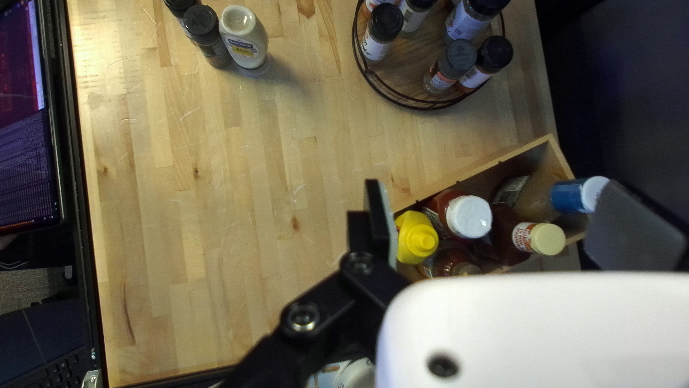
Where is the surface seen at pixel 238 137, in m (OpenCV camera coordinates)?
(-0.155, -0.080, 0.596)

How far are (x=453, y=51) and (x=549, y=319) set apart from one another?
18.56 inches

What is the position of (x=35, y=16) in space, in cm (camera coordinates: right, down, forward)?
(-45.4, -25.8, 56.7)

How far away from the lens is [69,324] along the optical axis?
75.1 cm

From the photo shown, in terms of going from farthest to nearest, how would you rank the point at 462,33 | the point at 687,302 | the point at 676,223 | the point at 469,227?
the point at 462,33
the point at 469,227
the point at 676,223
the point at 687,302

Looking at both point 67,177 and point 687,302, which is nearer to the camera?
point 687,302

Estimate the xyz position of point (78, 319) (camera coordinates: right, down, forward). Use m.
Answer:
(-0.517, 0.264, 0.753)

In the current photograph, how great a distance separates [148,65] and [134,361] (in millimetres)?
452

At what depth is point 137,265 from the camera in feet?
1.874

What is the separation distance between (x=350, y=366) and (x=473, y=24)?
1.743 ft

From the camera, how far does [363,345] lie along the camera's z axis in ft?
0.382

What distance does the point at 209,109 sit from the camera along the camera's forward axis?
594 mm

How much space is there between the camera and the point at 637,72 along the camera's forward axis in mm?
664

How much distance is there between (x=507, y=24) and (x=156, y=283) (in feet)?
2.339

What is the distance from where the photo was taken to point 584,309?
8.0 cm

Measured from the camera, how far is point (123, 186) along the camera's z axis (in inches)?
22.69

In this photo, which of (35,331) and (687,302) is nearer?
(687,302)

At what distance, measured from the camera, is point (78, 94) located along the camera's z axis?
0.579 m

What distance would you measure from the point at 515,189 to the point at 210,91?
484mm

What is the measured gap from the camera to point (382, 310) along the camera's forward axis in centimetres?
9.8

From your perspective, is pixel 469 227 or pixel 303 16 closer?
pixel 469 227

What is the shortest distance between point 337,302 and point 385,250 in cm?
2.5

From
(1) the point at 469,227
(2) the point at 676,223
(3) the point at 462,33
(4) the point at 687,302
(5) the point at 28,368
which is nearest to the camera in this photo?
(4) the point at 687,302
